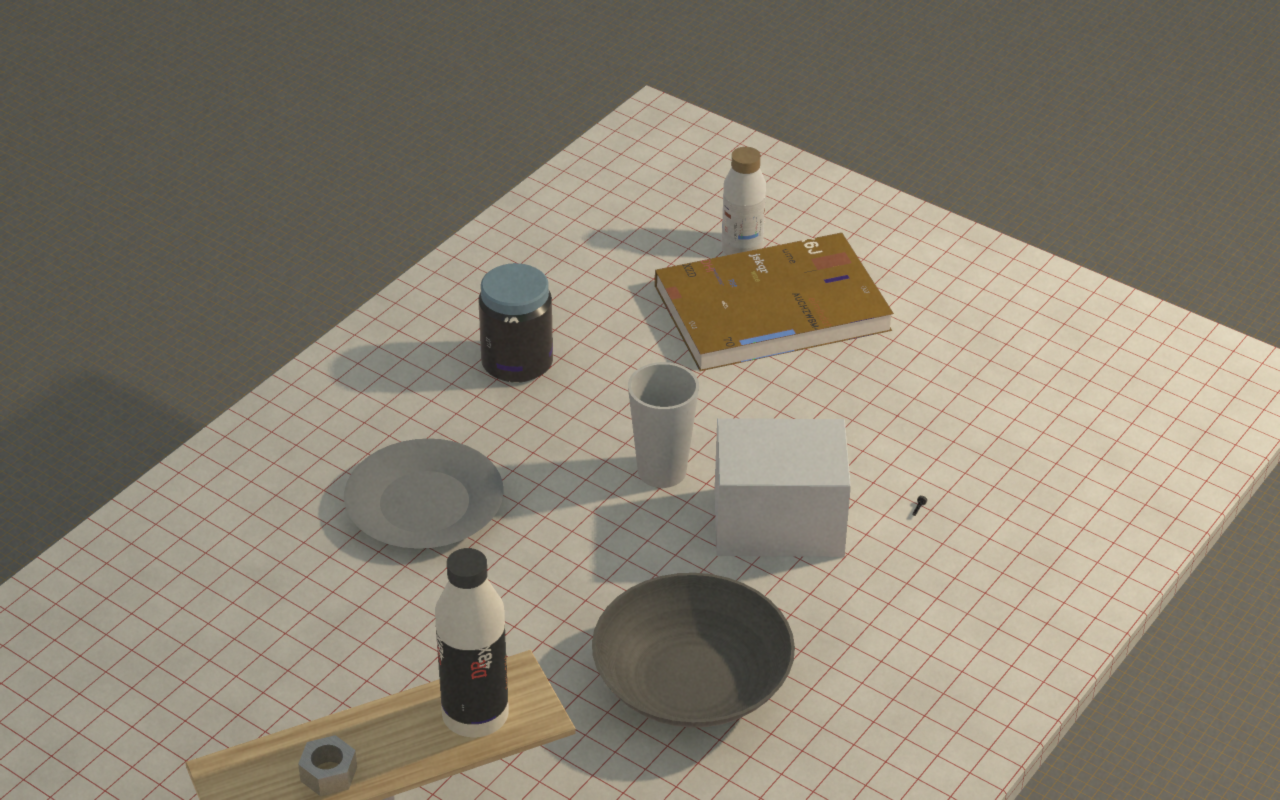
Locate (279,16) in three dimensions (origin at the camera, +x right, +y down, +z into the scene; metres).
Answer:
(-0.606, -0.644, 4.124)

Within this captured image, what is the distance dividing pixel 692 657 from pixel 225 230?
173.9 cm

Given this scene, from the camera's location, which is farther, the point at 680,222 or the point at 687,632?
the point at 680,222

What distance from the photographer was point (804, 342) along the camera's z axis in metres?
2.465

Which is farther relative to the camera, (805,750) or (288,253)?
(288,253)

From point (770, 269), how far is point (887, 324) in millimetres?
137

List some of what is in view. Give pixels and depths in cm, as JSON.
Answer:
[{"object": "jar", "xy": [515, 323], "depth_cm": 237.0}, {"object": "plate", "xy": [423, 493], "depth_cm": 230.3}]

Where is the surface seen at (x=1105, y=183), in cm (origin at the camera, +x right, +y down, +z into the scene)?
(71.8, -33.4, 378.6)

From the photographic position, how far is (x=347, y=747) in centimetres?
187.0

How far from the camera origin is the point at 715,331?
2.454 m

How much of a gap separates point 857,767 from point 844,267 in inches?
25.51

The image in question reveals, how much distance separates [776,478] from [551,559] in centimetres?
22.2

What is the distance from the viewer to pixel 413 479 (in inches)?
91.22

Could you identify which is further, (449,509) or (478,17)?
(478,17)

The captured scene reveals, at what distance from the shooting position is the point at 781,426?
7.374ft

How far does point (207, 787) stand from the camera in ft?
6.124

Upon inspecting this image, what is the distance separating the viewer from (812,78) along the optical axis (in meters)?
3.996

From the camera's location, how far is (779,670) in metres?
2.106
